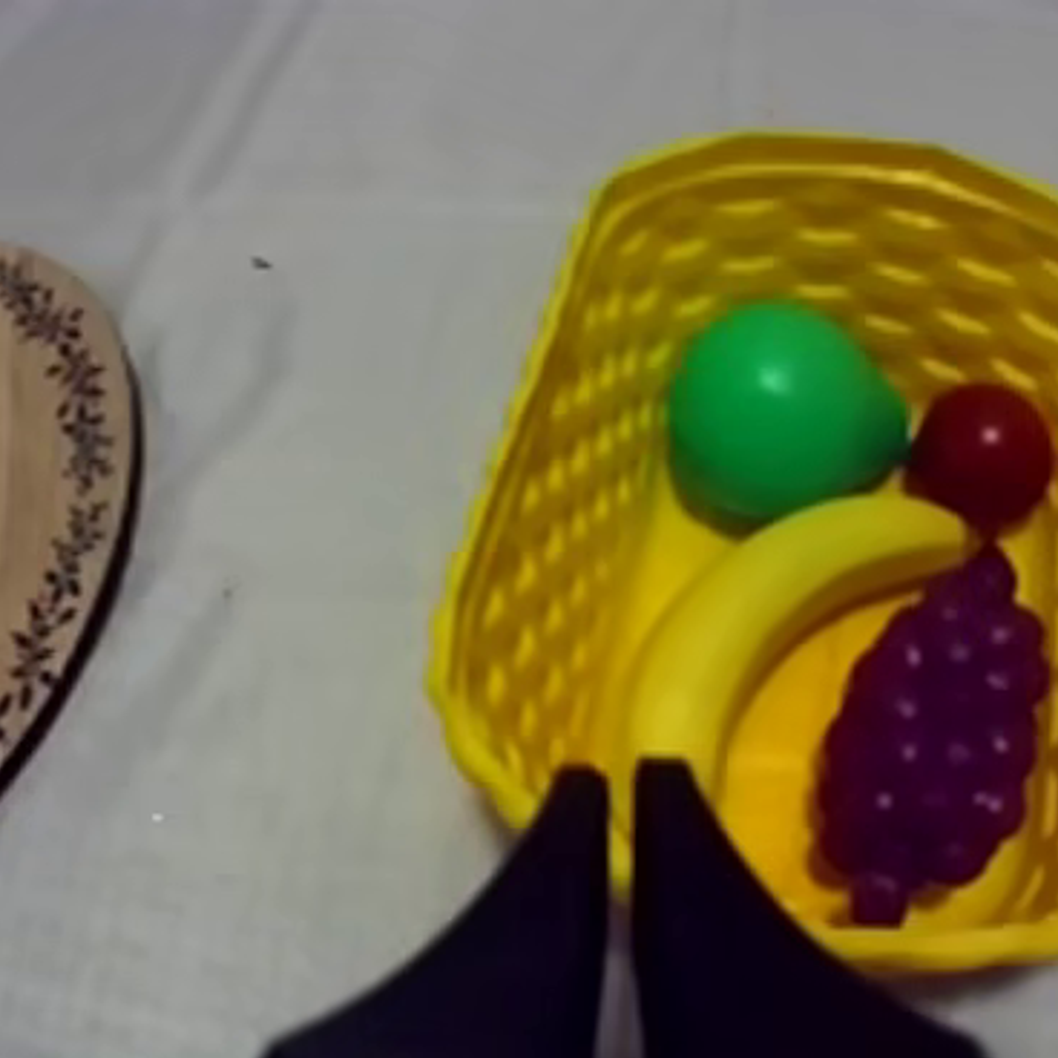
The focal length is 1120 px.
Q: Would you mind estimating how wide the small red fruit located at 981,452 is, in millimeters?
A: 44 mm.
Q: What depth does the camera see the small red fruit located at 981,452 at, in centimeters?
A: 33.1 cm.
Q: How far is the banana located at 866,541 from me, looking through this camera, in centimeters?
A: 32.2 cm.
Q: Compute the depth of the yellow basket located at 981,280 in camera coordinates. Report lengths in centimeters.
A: 32.9 cm.
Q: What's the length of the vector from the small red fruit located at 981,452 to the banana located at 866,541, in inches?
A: 1.9 in.
